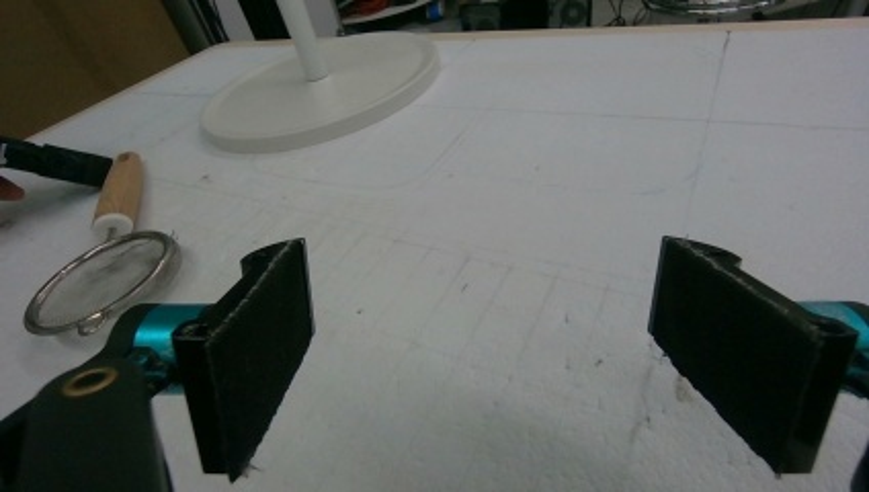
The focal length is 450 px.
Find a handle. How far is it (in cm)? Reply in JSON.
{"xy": [115, 212], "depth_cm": 25.7}
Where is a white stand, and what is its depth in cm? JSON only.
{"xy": [312, 97], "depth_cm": 35.3}
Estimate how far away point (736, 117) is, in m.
0.232
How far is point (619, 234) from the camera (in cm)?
18.6
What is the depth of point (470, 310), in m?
0.173
